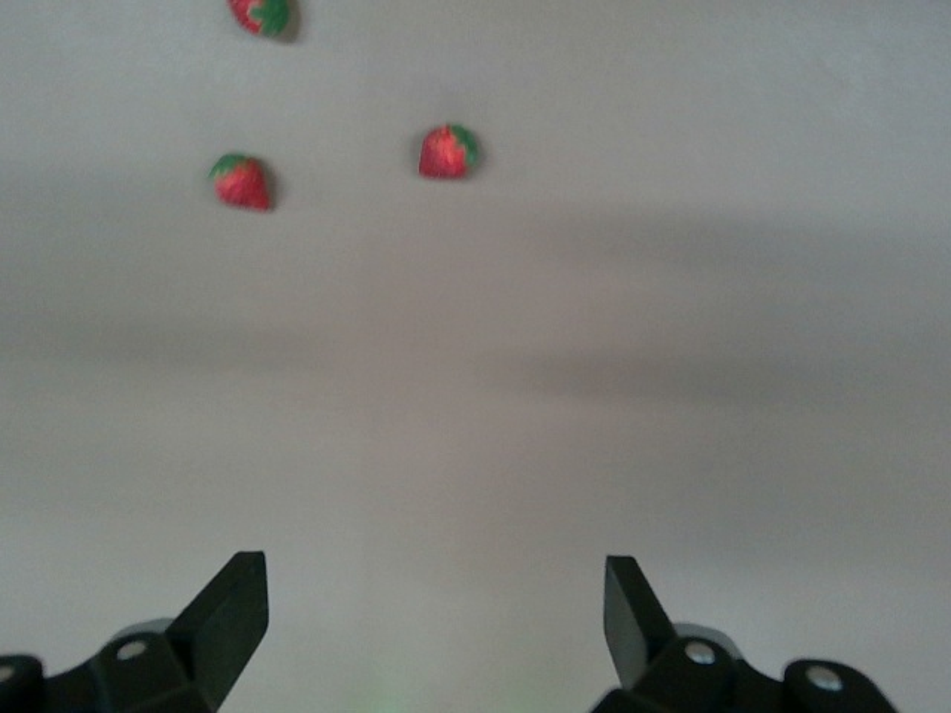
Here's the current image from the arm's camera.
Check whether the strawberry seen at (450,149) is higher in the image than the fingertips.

yes

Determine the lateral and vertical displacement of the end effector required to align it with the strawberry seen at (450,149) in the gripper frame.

left: 0.4 centimeters, up: 16.4 centimeters

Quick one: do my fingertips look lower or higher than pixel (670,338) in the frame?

lower

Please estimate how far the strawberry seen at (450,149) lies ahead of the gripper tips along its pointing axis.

20.3 centimeters

